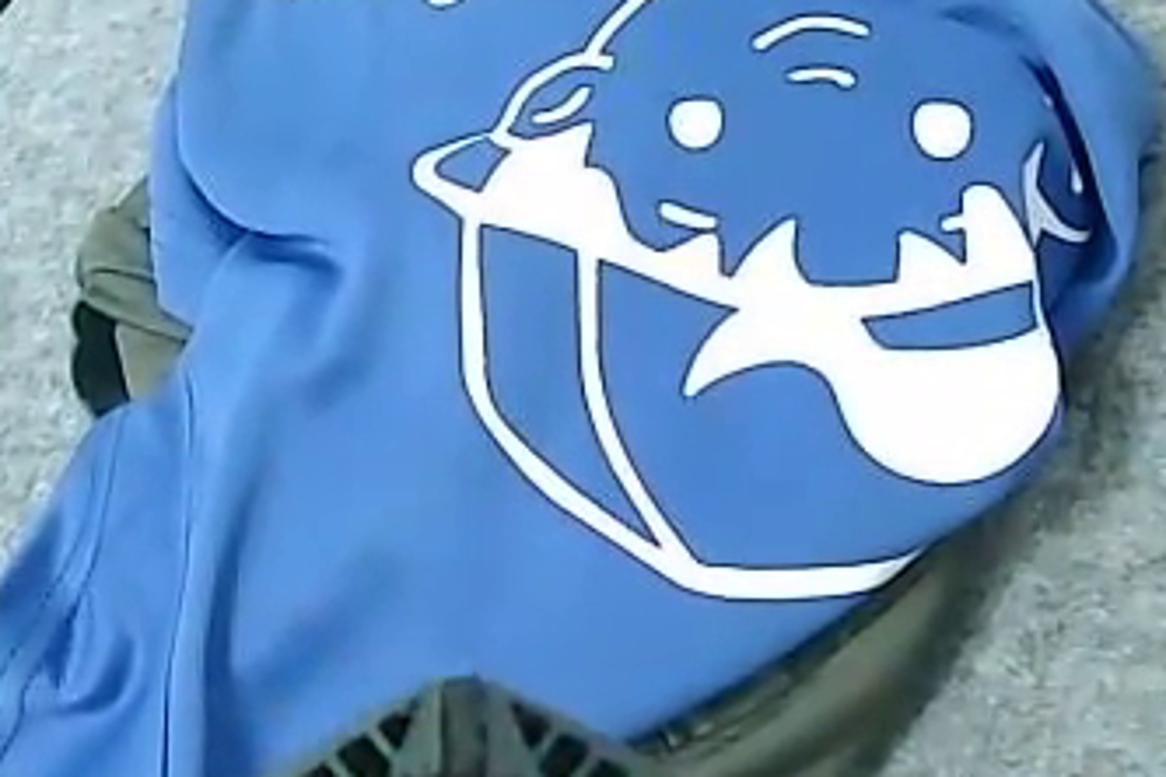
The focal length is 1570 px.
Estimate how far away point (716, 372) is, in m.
0.263
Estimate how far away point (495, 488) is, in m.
0.262
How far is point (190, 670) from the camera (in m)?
0.272
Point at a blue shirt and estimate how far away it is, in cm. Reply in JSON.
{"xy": [635, 267], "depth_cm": 26.8}
